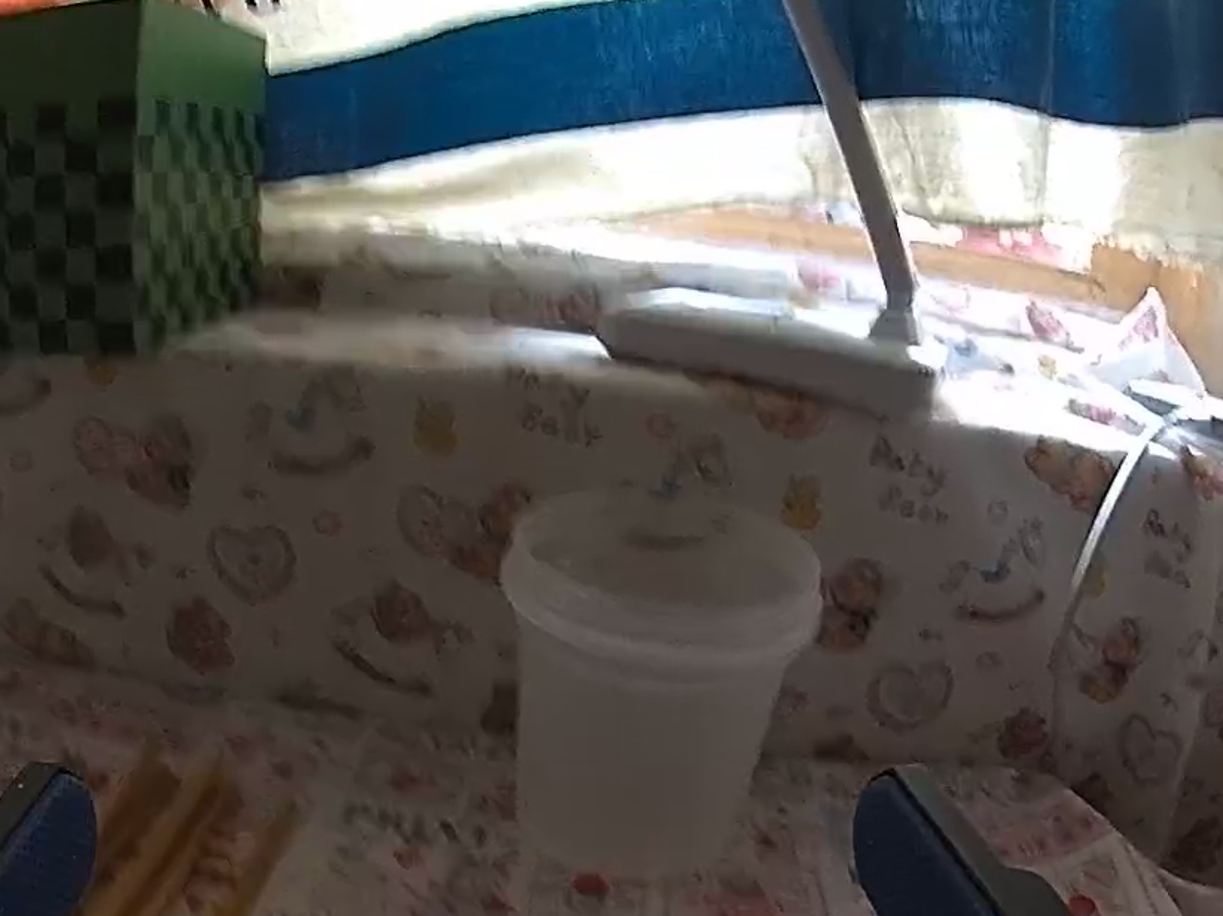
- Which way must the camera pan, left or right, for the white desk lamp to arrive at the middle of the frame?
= right
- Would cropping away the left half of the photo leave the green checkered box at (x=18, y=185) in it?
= no
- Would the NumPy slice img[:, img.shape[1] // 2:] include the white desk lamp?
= yes
